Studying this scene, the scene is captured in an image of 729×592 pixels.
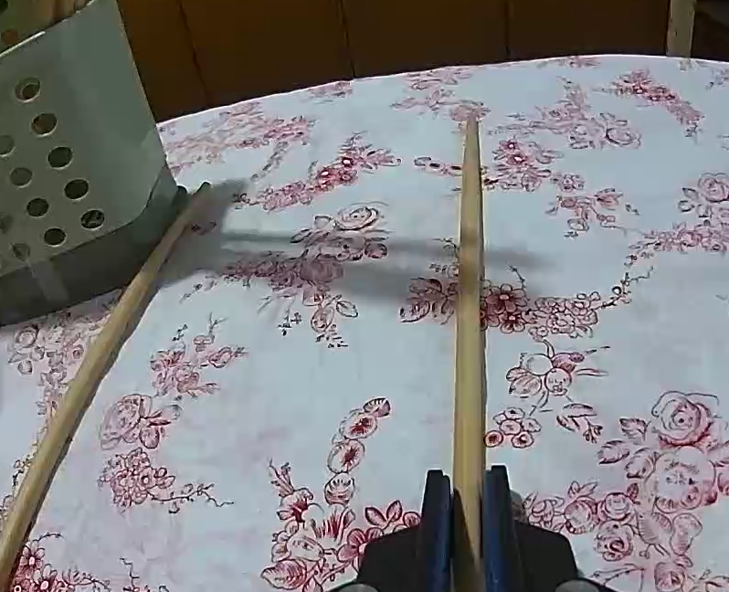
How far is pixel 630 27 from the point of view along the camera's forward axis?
1177 mm

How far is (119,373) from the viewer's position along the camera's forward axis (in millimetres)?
179

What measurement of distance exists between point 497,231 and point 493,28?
1.227 m

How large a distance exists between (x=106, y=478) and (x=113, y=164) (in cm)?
10.9

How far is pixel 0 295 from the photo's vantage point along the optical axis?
20.8 cm

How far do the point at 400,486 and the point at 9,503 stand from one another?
130mm

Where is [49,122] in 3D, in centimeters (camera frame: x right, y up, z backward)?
(-11.1, 6.1, -16.7)

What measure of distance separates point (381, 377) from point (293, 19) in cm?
127.1

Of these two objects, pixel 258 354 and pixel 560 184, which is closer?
pixel 258 354

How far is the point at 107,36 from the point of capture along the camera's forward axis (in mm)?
175

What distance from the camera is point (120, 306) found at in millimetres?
195

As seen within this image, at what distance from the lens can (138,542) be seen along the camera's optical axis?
13.3cm

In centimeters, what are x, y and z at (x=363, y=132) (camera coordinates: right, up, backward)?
(-0.2, 7.8, -26.3)

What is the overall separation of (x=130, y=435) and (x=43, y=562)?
49mm

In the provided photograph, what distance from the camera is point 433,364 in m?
0.157

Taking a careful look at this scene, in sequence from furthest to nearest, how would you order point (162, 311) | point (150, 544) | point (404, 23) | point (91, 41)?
point (404, 23)
point (162, 311)
point (91, 41)
point (150, 544)

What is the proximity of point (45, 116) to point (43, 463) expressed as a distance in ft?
0.369

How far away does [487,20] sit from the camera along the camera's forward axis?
120.9cm

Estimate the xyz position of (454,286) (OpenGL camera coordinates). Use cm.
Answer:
(2.8, 0.3, -17.7)

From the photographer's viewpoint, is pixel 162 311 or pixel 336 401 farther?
pixel 162 311

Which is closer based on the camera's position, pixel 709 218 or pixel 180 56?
pixel 709 218

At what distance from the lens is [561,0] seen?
3.775 ft

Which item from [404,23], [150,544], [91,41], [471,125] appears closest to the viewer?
[150,544]
